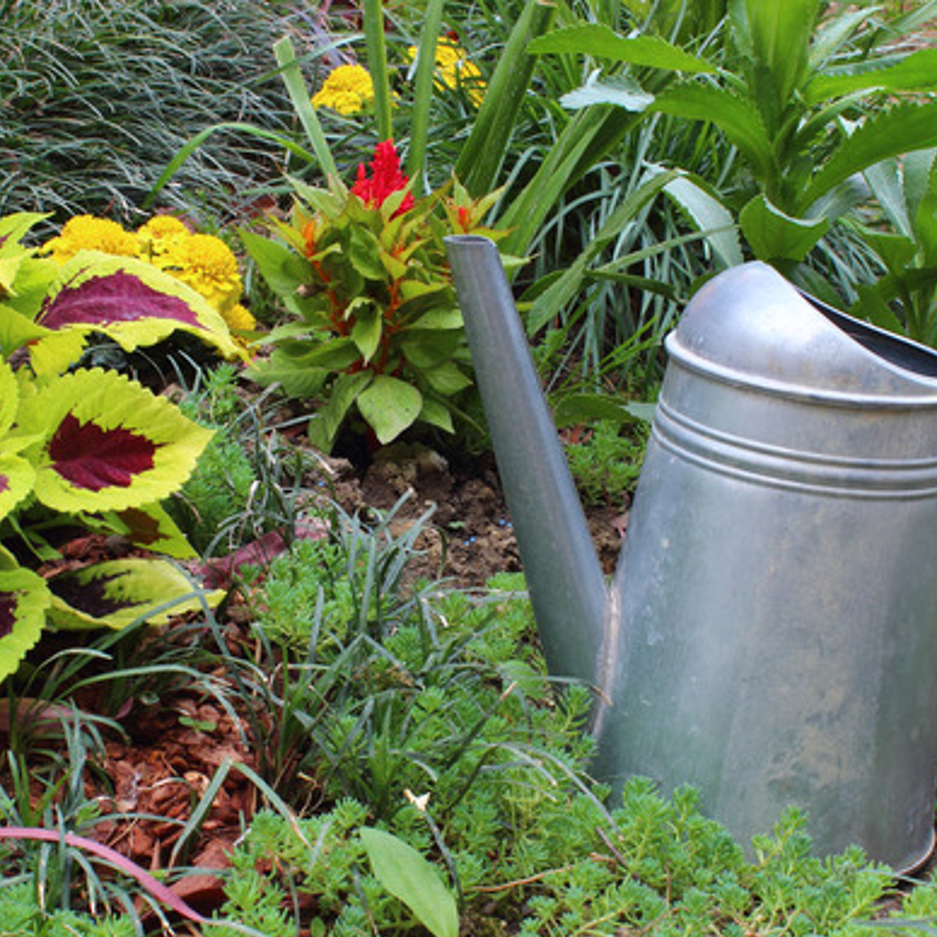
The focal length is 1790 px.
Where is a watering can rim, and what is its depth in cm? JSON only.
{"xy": [810, 341], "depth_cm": 84.2}
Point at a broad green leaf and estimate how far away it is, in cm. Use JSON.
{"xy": [926, 129], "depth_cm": 95.9}
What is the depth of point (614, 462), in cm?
127.3
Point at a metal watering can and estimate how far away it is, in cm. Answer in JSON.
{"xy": [781, 549], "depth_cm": 86.9}
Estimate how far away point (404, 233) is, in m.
1.17
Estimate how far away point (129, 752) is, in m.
0.93
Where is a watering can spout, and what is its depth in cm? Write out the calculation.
Position in the image: (532, 467)
Opposite edges: (469, 235), (590, 679)
Apparent size = sqrt((590 - 469)^2 + (679 - 235)^2) = 460 px
Actual size ≈ 24.3 cm
Depth = focal length * actual size / apparent size = 1790 * 24.3 / 460 = 94.6 cm
